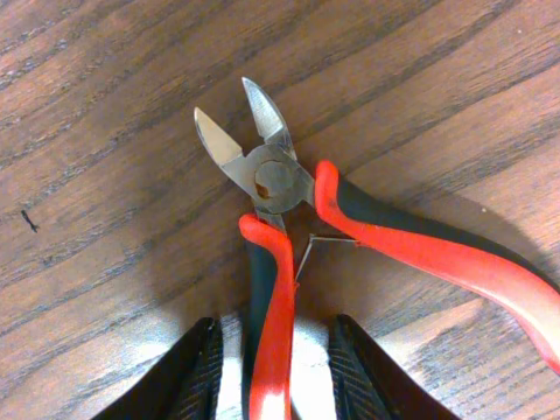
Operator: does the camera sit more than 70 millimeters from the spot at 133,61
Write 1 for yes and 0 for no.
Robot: 1
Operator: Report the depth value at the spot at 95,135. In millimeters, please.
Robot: 87
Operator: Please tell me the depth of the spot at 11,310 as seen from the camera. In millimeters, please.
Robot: 95
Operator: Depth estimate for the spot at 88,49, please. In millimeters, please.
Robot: 84
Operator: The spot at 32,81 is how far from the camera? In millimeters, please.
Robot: 85
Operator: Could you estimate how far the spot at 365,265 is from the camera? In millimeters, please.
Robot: 94
